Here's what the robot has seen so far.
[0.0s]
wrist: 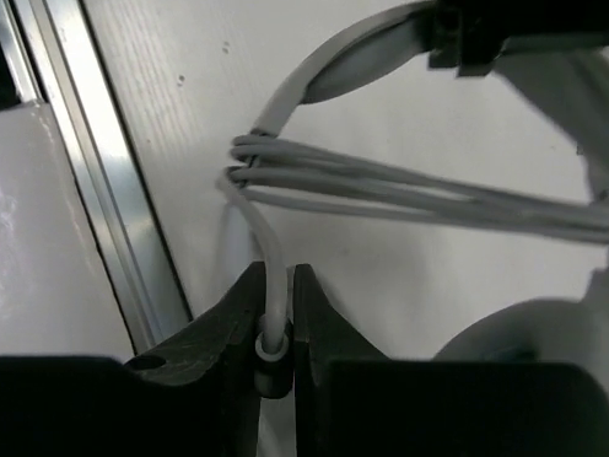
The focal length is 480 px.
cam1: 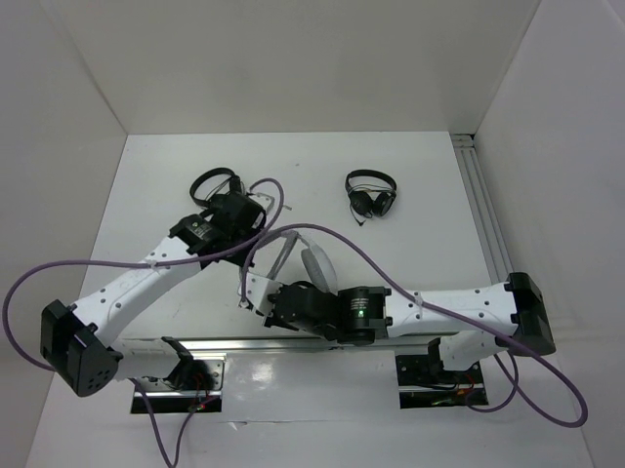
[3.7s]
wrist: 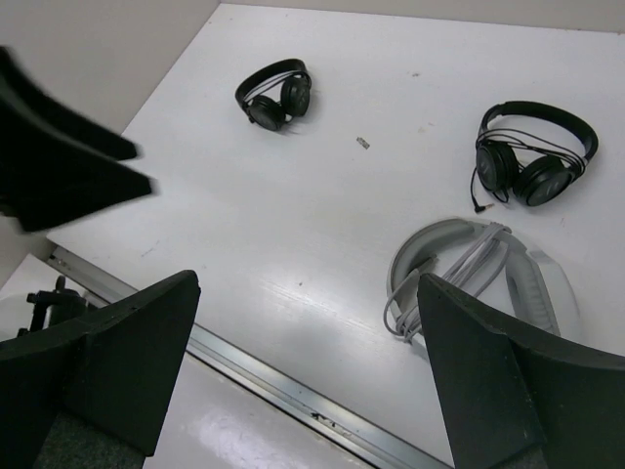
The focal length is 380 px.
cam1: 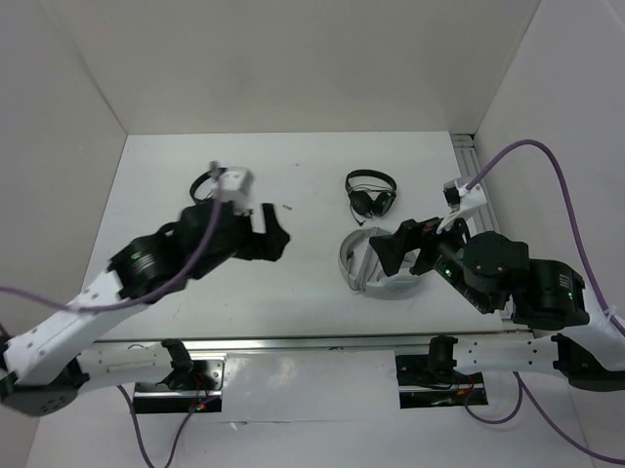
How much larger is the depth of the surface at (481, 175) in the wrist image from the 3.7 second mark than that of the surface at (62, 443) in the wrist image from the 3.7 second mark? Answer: The surface at (481, 175) in the wrist image from the 3.7 second mark is 47.3 centimetres farther back.
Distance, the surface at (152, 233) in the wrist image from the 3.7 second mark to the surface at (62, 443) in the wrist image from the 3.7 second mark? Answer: roughly 67.5 centimetres
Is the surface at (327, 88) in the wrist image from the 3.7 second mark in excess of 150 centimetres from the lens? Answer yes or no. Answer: No
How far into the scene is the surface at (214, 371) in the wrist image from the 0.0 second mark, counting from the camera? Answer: It's roughly 6.7 centimetres from the lens.
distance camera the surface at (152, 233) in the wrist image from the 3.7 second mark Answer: Roughly 69.7 centimetres from the viewpoint.
